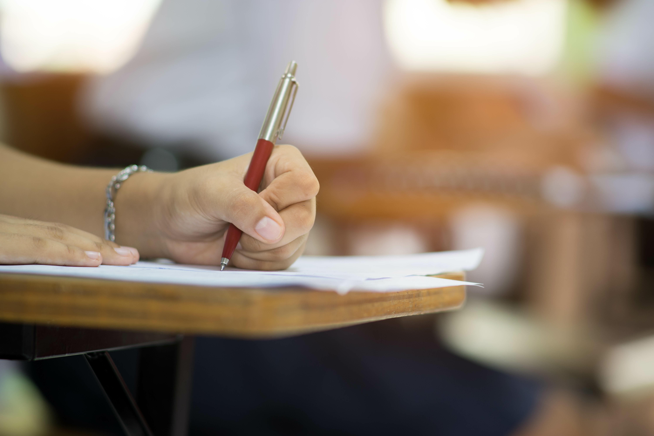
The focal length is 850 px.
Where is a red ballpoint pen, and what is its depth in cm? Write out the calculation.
Pixel: (265, 147)
Edges: (220, 268), (295, 63)
Size in the image = sqrt((295 - 220)^2 + (268 - 63)^2) = 218 px
Physical size ≈ 12.7 cm
Depth = focal length * physical size / size in the image = 850 * 12.7 / 218 = 49.5 cm
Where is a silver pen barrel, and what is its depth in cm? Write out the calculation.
Pixel: (280, 106)
Edges: (269, 140), (294, 61)
Size in the image = sqrt((294 - 269)^2 + (140 - 61)^2) = 83 px
Physical size ≈ 4.9 cm
Depth = focal length * physical size / size in the image = 850 * 4.9 / 83 = 50.2 cm
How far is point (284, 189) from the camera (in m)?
0.467
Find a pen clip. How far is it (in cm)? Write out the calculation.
Pixel: (288, 108)
Edges: (279, 138), (294, 78)
Size in the image = sqrt((294 - 279)^2 + (138 - 78)^2) = 62 px
Physical size ≈ 3.7 cm
Depth = focal length * physical size / size in the image = 850 * 3.7 / 62 = 50.7 cm
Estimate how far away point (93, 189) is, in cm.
53.5
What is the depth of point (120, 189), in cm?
52.5
